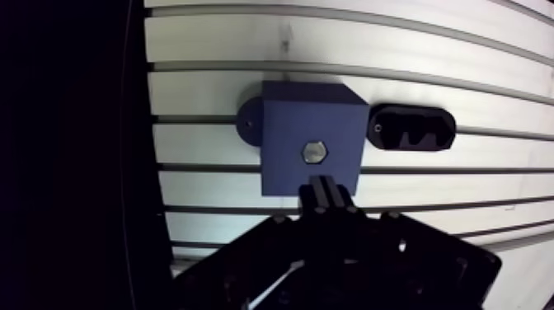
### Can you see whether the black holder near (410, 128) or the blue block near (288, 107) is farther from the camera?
The black holder

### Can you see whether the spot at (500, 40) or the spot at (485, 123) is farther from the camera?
The spot at (485, 123)

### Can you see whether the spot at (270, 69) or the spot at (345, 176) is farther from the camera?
The spot at (270, 69)

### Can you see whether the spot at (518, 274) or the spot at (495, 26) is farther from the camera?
The spot at (518, 274)

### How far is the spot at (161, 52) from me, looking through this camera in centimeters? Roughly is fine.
26 cm

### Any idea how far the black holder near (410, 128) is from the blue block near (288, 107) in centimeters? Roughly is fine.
13 cm

